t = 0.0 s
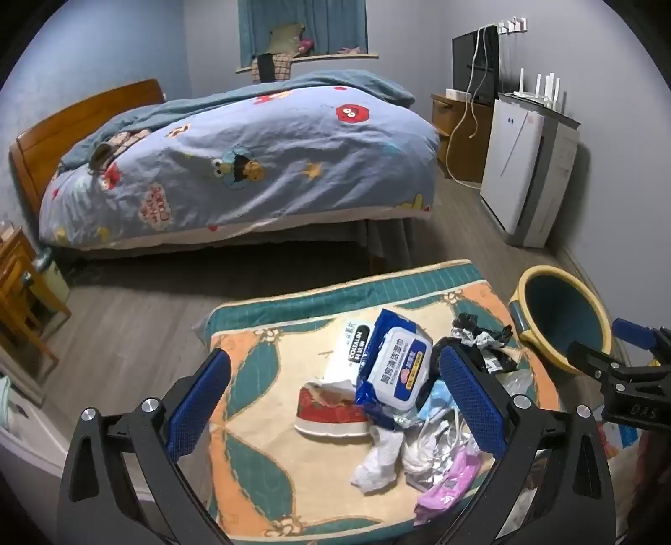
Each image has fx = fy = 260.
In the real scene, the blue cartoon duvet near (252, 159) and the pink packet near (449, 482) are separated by 28 inches, point to point.
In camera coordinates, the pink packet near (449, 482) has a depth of 8 inches.
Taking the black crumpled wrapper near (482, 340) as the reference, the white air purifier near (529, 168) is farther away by 16 inches.
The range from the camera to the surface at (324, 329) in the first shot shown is 16 inches.
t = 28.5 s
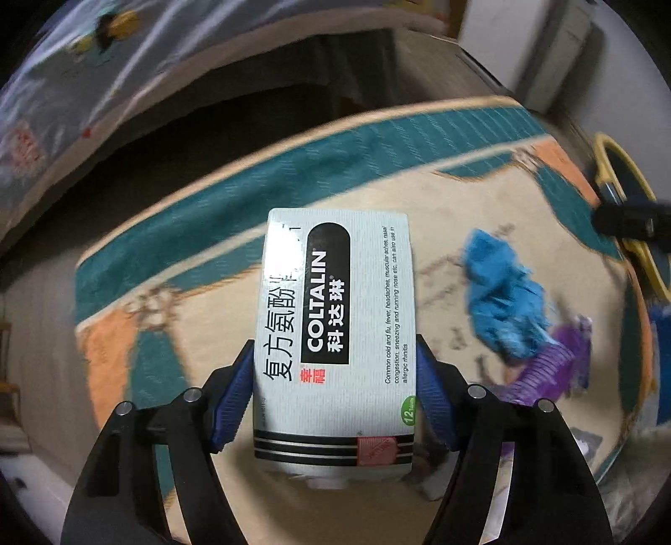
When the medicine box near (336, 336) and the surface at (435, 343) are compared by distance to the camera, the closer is the medicine box near (336, 336).
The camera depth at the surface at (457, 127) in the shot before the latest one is 44 inches.
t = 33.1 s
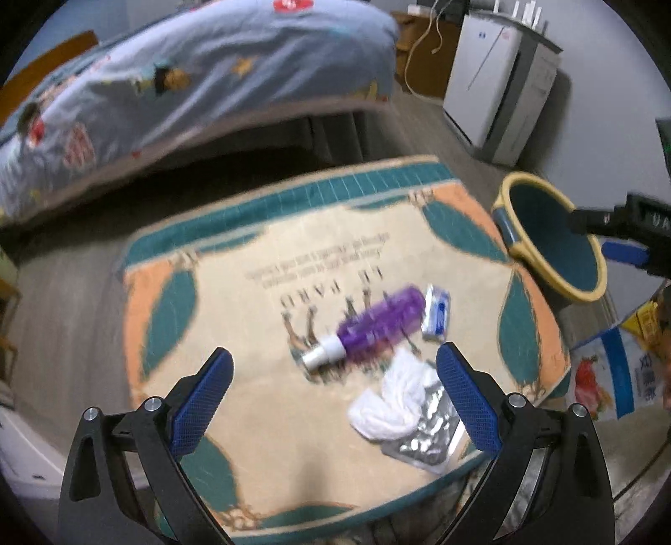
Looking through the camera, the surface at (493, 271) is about 11 inches away.
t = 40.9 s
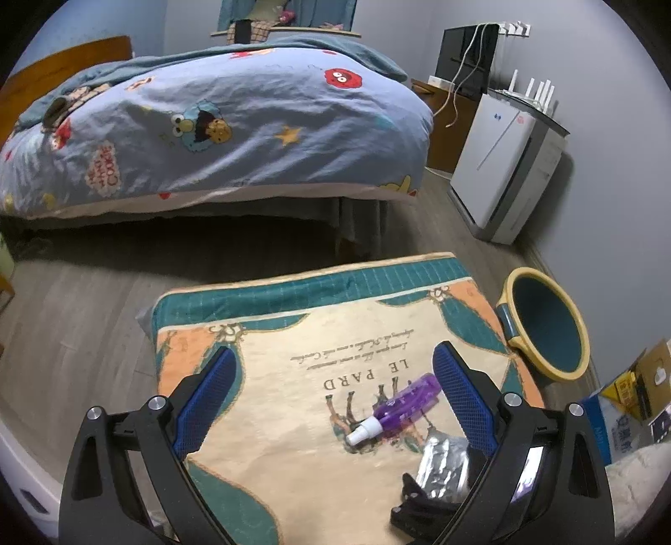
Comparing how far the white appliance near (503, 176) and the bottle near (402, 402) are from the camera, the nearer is the bottle.
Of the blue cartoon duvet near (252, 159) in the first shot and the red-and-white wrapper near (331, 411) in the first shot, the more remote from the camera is the blue cartoon duvet.
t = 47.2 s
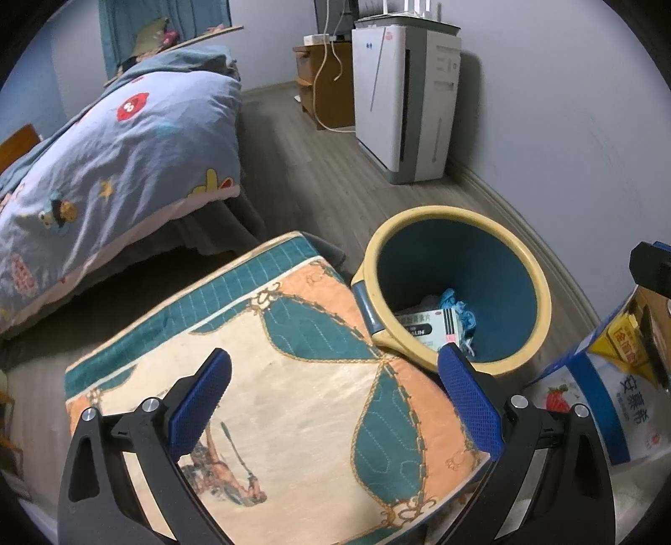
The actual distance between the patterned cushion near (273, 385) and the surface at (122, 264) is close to 21 inches.
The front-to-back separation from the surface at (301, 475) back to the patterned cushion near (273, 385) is 2 inches.
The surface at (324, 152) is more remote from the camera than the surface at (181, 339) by 30 inches.
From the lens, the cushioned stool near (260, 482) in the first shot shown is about 9 inches away.
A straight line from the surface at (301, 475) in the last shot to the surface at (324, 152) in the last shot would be 45 inches long.
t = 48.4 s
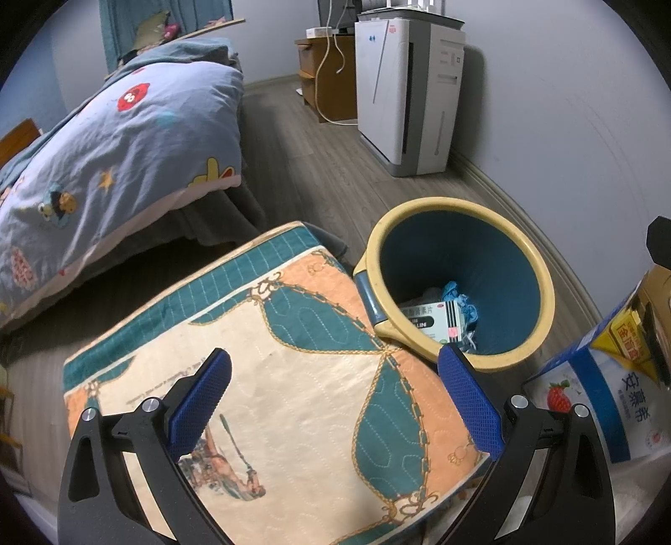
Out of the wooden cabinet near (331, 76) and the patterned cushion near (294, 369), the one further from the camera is the wooden cabinet.
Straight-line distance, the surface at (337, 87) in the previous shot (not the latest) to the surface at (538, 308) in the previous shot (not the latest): 50 inches.
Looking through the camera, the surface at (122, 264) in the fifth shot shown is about 19 inches away.
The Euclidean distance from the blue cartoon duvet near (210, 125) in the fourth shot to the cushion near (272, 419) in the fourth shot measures 21 inches.
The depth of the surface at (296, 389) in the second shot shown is 4 inches.
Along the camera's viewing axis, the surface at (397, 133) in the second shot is 7 inches out.
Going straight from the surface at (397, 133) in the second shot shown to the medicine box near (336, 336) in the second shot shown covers 6 inches.
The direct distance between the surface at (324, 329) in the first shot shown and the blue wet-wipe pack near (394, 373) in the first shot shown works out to 6 inches.
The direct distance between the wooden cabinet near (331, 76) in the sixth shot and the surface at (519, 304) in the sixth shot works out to 49 inches.
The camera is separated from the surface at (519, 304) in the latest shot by 13 inches.
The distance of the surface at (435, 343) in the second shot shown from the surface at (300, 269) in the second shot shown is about 3 inches.
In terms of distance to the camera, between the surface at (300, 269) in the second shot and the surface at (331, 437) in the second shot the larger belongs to the surface at (300, 269) in the second shot.
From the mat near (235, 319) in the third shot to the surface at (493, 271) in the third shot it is 12 inches.
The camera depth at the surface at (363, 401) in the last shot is 9 inches.
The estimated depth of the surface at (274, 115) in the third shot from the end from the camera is 16 inches.
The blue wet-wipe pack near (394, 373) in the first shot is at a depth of 11 inches.
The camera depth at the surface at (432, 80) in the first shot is 83 inches.
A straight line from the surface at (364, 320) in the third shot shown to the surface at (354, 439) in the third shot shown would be 4 inches long.
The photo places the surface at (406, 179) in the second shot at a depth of 6 inches.
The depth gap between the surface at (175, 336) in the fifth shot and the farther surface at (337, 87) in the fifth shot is 29 inches.
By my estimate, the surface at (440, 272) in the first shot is 19 inches from the camera.
